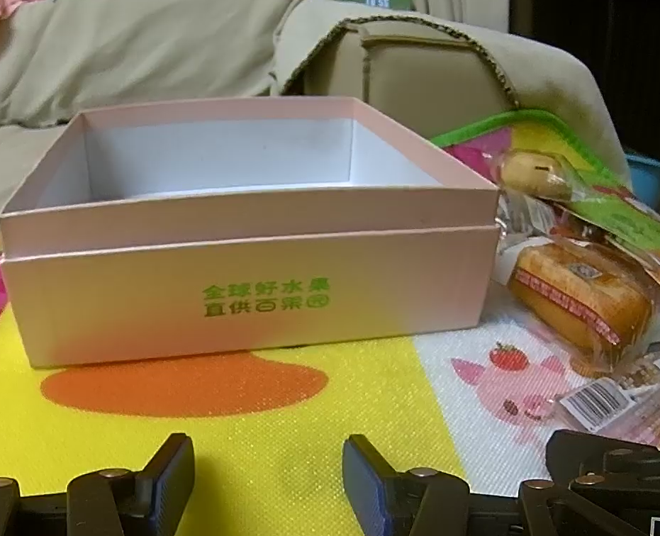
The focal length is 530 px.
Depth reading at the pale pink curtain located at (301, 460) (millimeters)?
Not in view
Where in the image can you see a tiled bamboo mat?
Not found
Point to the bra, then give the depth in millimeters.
No bra in view
